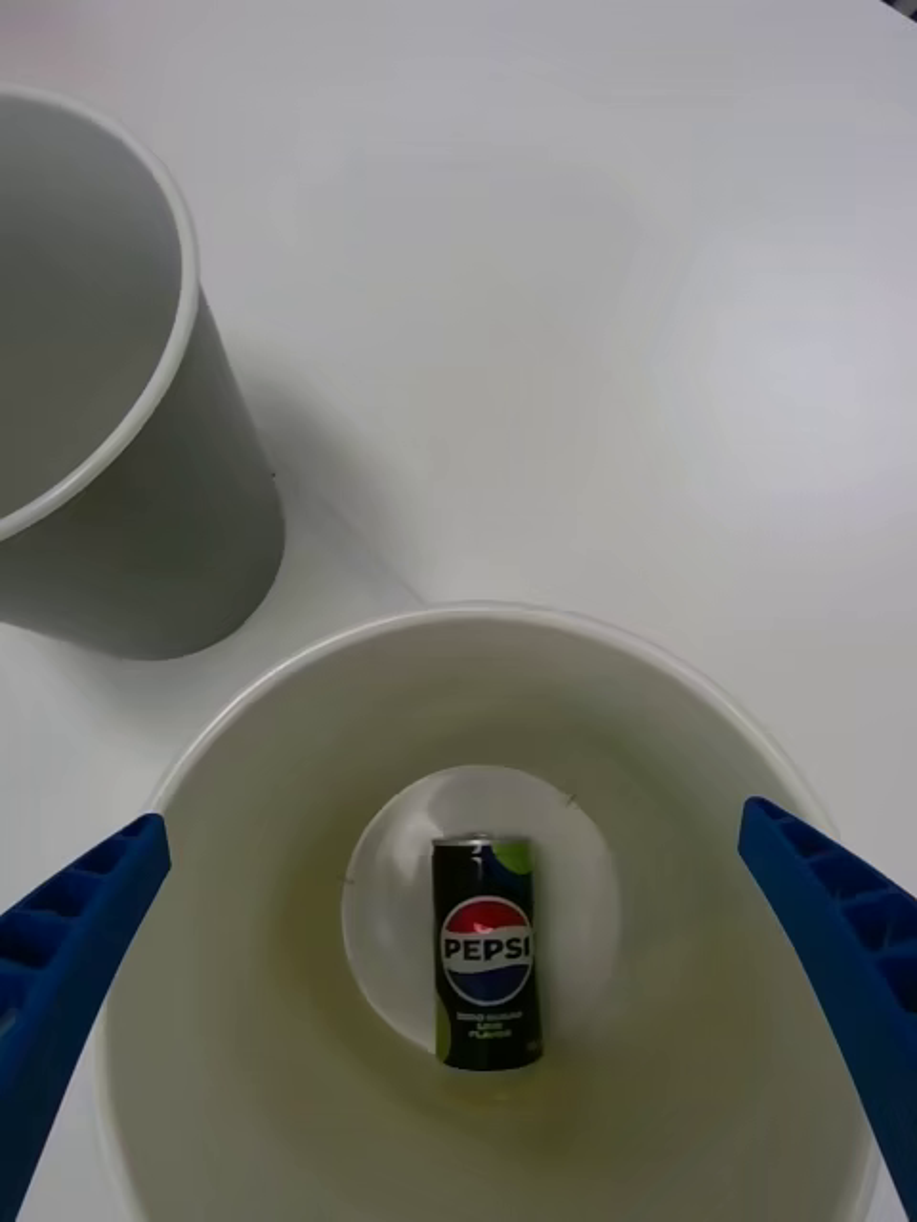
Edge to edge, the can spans 45 mm.
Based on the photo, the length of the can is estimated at 100 mm.
